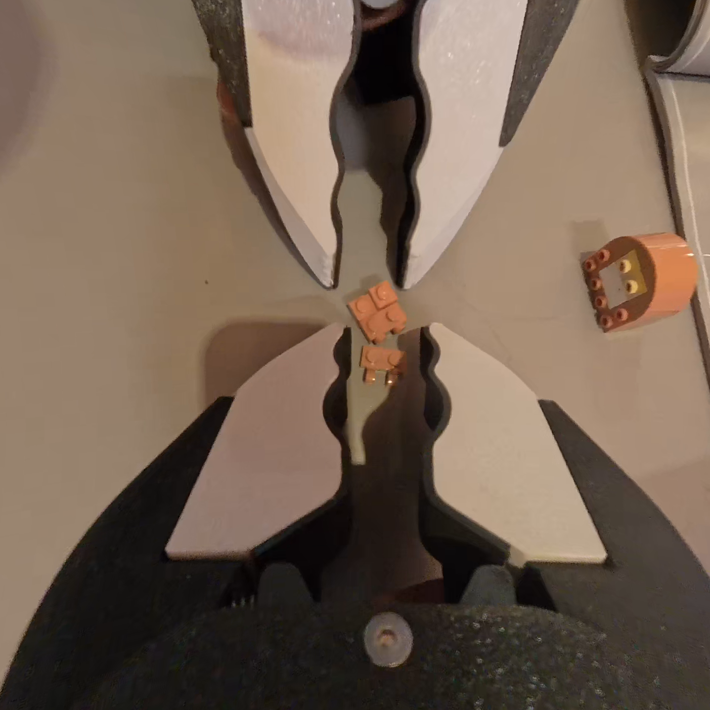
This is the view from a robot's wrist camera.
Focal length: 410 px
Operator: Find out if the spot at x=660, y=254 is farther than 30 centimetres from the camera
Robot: no
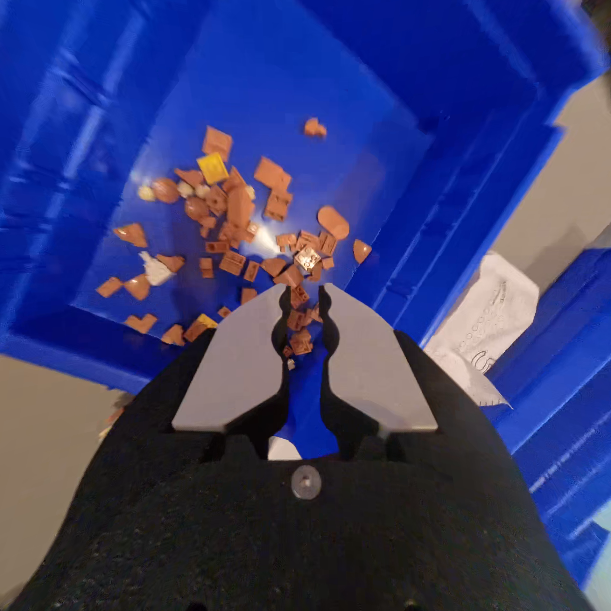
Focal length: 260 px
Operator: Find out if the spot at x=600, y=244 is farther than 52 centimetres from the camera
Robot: no
